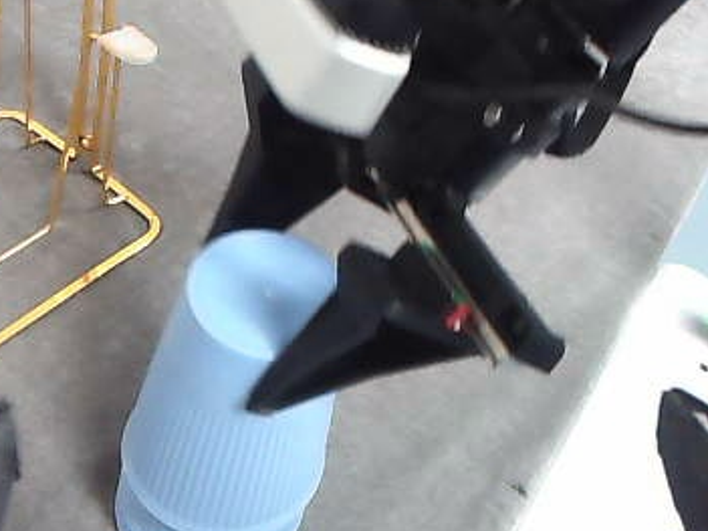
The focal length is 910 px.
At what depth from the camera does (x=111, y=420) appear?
1.482ft

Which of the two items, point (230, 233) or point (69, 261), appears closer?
point (230, 233)

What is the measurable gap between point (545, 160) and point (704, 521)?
59.1 centimetres

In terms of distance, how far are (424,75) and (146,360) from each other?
270 millimetres

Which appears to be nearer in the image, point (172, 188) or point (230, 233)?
point (230, 233)

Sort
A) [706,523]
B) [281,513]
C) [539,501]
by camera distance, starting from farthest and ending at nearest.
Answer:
[539,501], [281,513], [706,523]

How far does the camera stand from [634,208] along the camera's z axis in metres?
0.68

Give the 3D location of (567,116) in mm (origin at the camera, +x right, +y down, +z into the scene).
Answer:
(66, -46, 280)

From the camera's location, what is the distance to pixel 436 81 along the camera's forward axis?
0.26 meters

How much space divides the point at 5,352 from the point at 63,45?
0.25 metres

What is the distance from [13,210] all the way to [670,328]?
0.41m

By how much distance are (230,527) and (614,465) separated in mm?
244

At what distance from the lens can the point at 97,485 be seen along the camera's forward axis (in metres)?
0.43

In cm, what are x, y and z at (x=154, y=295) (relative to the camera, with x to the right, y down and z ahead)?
(-11.0, 1.7, 50.5)

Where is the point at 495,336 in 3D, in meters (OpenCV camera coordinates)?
(0.042, 0.021, 0.276)

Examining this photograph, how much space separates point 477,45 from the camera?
0.855 feet

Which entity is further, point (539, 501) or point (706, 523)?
point (539, 501)

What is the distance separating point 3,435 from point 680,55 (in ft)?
2.71

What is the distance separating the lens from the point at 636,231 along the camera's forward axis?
2.158ft

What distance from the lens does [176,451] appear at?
13.77 inches

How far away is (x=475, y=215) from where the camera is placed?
62.1 cm

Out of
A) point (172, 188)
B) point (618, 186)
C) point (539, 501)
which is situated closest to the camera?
point (539, 501)

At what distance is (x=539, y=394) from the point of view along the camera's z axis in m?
0.54
